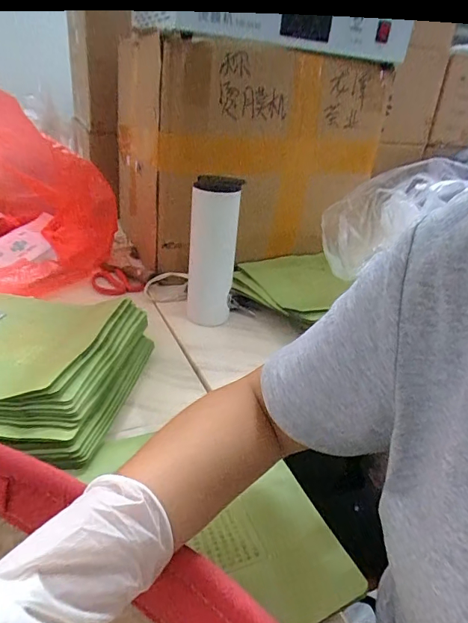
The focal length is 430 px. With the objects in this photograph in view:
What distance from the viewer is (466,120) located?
1597 mm

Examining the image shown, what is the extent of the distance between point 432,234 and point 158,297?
21.84 inches

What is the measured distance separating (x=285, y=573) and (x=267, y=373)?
0.159 metres

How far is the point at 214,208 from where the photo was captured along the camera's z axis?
1.942 ft

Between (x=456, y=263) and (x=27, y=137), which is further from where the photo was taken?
(x=27, y=137)

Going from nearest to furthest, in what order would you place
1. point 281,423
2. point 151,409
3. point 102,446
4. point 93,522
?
1. point 93,522
2. point 281,423
3. point 102,446
4. point 151,409

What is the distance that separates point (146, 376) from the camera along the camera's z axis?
556 mm

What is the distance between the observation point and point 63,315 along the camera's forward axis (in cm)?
59.2

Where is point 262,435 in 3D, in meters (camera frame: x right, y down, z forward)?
(0.022, 0.096, 0.336)

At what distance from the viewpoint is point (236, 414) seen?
317mm

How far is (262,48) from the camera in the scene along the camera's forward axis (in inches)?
26.06

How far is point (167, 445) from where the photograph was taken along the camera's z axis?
0.289 meters

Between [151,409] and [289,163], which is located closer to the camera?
[151,409]

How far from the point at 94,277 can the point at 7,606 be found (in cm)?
63.9

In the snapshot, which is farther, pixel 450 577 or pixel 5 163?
pixel 5 163

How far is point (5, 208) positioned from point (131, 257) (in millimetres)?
336

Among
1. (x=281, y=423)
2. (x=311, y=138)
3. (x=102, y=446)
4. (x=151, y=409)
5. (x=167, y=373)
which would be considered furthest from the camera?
(x=311, y=138)

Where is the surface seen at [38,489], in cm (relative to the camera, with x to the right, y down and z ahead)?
(-13.5, 12.3, 30.0)

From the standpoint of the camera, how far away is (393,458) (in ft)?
0.871

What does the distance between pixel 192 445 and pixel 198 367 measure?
0.950ft

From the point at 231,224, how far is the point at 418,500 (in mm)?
449

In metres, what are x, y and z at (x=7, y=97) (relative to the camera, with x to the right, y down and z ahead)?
(-0.309, -0.292, 0.593)

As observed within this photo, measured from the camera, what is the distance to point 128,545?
0.233 meters
